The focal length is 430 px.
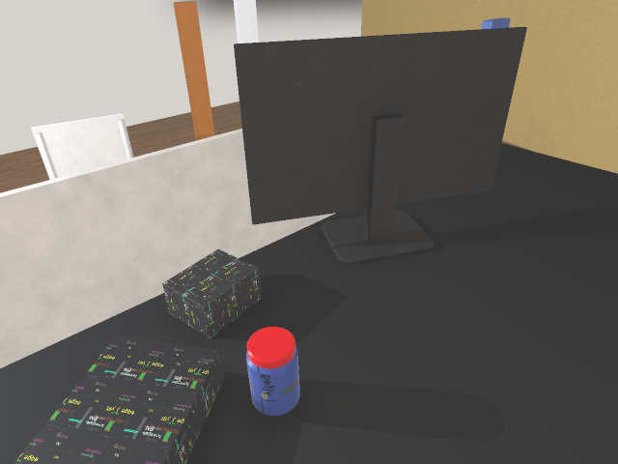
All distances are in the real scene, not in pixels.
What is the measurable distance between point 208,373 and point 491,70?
29.46 inches

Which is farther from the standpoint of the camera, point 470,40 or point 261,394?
point 470,40

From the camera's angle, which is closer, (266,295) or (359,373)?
(359,373)

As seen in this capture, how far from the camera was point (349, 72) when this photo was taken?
2.523 feet

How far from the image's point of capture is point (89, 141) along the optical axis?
7.255 feet

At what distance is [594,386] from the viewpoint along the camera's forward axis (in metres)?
0.623

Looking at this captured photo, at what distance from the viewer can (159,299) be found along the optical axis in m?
0.808

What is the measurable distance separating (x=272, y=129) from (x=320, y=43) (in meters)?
0.167

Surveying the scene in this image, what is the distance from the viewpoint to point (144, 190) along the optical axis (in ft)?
3.264

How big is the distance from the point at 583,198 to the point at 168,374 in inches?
42.59

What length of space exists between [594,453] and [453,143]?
0.587m

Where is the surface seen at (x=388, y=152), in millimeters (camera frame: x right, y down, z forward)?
(155, -155, 841)

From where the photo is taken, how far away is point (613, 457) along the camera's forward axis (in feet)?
1.749

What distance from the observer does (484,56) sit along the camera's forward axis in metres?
0.818

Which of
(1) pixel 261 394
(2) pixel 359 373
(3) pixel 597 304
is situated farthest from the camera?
(3) pixel 597 304

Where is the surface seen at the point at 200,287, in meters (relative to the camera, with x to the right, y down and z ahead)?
(-0.183, 0.093, 0.725)

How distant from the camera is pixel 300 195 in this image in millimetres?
871

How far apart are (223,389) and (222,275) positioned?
196mm

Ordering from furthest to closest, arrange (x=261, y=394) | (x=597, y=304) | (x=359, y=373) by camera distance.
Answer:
(x=597, y=304), (x=359, y=373), (x=261, y=394)

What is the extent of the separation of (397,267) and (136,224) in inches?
23.92

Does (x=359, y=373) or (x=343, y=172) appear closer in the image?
(x=359, y=373)

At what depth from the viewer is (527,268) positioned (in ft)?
2.843

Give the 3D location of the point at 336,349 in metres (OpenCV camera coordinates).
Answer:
(0.044, 0.189, 0.693)
